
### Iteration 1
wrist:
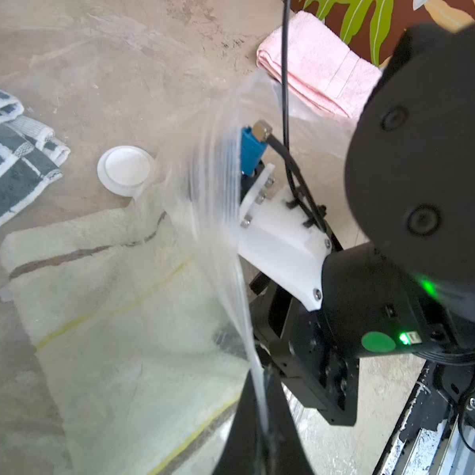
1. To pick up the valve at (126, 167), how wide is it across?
5.3cm

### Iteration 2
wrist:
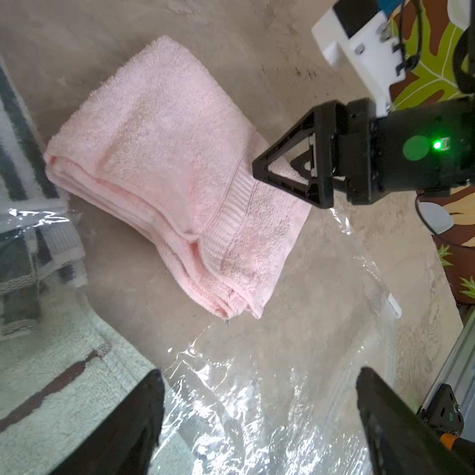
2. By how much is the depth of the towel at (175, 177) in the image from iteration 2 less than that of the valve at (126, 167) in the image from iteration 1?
8.4cm
